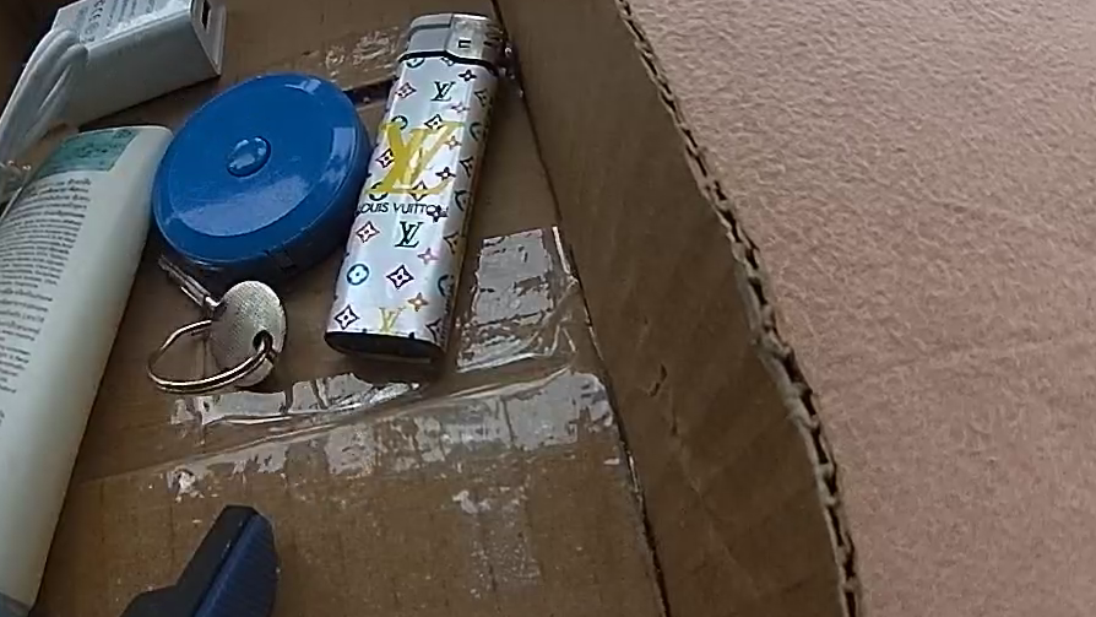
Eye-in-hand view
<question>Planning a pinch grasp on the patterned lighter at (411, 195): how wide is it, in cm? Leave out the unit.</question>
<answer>2.3</answer>
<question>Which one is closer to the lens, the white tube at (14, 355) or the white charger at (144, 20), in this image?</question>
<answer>white tube</answer>
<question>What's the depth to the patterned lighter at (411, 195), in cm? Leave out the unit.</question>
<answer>15.3</answer>
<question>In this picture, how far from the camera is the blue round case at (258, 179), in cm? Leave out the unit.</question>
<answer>15.8</answer>
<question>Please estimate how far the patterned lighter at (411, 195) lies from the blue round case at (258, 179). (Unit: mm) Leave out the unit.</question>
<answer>35</answer>
